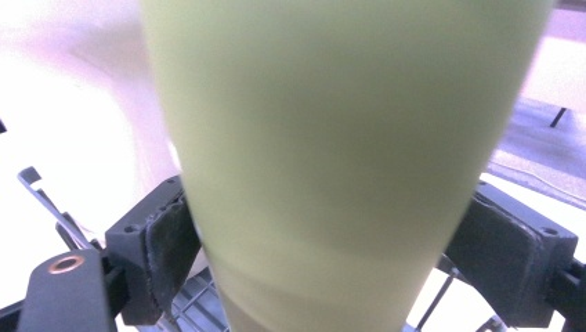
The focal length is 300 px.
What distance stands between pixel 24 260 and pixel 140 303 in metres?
0.253

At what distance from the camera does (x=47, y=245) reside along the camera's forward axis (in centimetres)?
24.9

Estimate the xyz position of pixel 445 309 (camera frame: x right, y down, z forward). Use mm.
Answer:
(110, 103, 214)

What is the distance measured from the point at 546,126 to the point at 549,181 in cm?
56.3

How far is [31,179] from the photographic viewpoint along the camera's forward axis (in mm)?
160

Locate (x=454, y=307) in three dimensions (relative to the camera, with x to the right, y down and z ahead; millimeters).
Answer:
(116, 102, 214)

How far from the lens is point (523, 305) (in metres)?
0.067

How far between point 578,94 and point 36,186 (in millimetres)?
1633

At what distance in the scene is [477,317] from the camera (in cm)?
21.0

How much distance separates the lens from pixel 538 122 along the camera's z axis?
1.803 metres

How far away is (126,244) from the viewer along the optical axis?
0.062 m

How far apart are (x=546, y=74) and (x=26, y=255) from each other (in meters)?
1.611

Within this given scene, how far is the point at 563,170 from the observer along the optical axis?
4.813ft

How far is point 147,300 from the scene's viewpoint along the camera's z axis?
0.219 ft

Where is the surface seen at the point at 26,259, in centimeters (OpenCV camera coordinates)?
(-21.3, 7.5, 23.9)

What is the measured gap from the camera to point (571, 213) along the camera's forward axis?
0.293 metres
